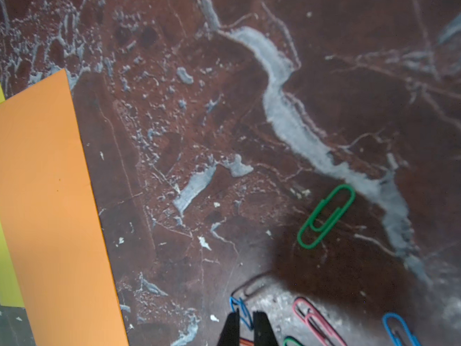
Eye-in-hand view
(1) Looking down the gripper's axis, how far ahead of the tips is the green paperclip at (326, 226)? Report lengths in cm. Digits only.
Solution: 1.6
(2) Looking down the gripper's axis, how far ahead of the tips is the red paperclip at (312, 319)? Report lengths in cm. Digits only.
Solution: 0.7
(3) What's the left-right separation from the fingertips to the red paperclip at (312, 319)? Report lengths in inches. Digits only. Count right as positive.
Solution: 1.2
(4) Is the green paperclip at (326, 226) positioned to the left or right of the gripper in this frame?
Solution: right
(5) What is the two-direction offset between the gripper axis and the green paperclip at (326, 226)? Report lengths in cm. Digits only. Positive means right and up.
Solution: [3.2, 3.3]
